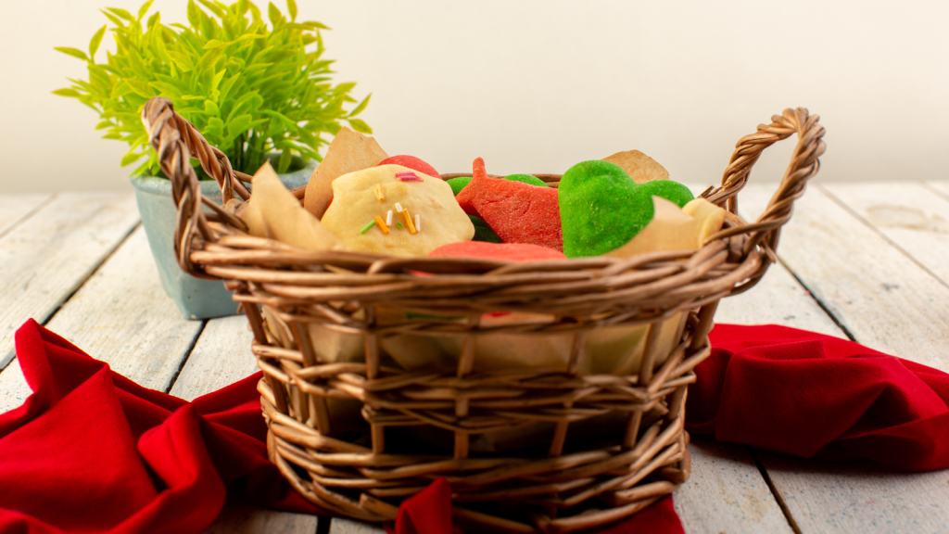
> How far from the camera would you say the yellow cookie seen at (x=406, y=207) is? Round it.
37 centimeters.
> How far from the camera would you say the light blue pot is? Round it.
54 centimeters.
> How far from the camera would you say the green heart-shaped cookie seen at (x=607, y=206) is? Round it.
37 centimeters.
